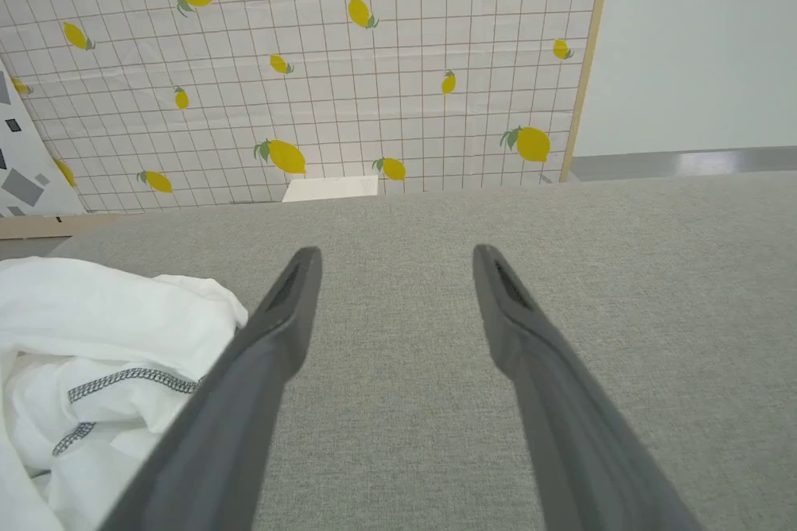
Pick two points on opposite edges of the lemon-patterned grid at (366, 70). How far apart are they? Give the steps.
Actual size ~ 124.5 cm
Endpoints: (24, 94), (583, 56)
Size in pixels = sqrt((583 - 24)**2 + (94 - 56)**2) = 560 px
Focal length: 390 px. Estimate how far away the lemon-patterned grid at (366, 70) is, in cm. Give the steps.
Depth = focal length * actual size / size in pixels = 390 * 124.5 / 560 = 86.7 cm
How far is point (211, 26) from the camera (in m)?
0.799
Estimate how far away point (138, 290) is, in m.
0.264
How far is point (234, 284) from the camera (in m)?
0.343
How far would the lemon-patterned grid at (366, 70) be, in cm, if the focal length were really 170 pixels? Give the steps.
Depth = focal length * actual size / size in pixels = 170 * 124.5 / 560 = 37.8 cm
